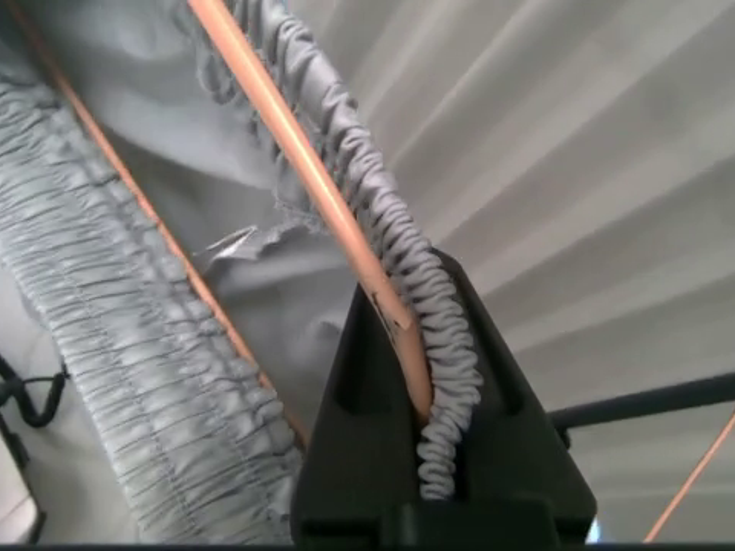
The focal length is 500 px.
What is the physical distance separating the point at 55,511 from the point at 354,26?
4.248 ft

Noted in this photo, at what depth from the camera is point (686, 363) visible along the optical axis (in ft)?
3.29

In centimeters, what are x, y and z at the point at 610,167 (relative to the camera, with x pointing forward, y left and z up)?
(98.4, -48.5, 21.6)

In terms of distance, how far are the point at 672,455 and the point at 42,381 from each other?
1324 millimetres

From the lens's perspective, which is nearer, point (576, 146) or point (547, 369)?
point (576, 146)

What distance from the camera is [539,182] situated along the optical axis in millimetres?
1115

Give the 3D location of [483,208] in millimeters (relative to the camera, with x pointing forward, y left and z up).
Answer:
(1266, -295, 171)

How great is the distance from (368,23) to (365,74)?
133mm

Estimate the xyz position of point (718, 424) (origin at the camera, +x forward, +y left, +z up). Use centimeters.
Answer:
(99.0, -71.2, -30.3)

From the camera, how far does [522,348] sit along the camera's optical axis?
1.29 m

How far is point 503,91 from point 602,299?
513 mm

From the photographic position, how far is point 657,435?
3.633 feet

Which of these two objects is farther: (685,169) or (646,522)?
(646,522)

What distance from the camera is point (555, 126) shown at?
41.04 inches

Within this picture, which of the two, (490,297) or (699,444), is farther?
(490,297)

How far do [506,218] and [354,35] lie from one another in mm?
650

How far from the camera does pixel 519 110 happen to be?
43.03 inches

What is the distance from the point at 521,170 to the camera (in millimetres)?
1141

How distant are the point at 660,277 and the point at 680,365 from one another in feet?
0.64

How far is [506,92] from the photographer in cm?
110.0

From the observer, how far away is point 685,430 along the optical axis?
1.05 metres
